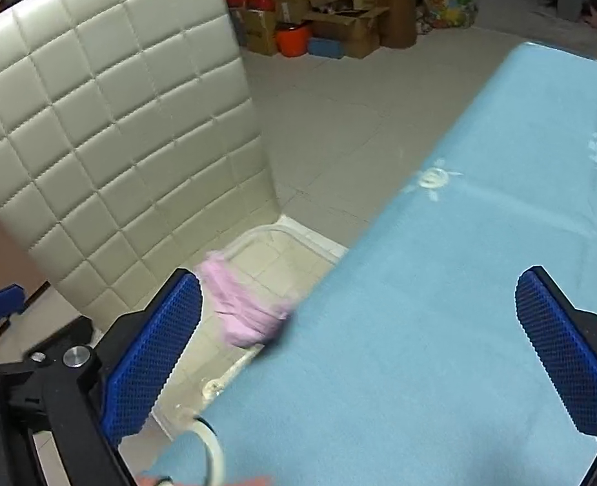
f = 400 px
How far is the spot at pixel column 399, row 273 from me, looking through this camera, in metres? Approx. 0.253 metres
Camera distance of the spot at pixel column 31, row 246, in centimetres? Approx. 41.2 centimetres
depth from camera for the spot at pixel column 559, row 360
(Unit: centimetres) Approx. 7.9 centimetres
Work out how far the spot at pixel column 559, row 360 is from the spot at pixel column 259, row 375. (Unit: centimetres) Approx. 18.0 centimetres
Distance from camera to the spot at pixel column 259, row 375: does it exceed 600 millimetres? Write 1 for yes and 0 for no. 0
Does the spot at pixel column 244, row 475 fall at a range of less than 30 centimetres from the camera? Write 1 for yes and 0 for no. 1
